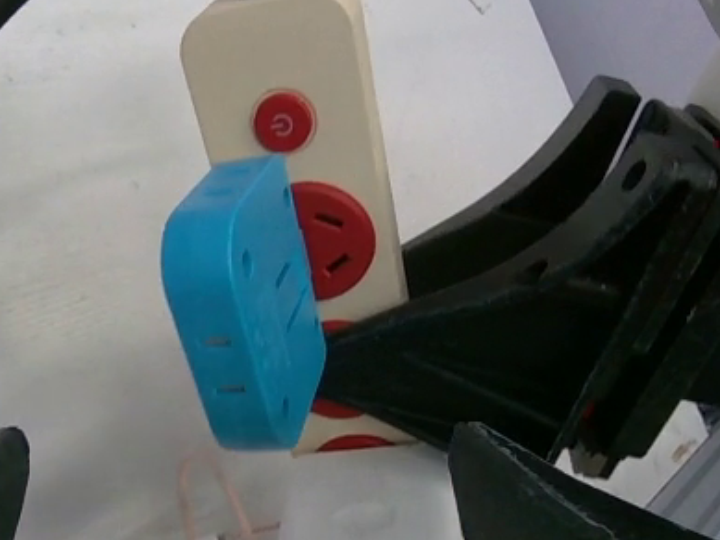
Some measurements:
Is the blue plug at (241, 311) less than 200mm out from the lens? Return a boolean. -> True
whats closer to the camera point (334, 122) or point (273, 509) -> Point (334, 122)
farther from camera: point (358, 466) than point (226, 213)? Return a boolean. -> True
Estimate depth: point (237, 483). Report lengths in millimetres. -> 345mm
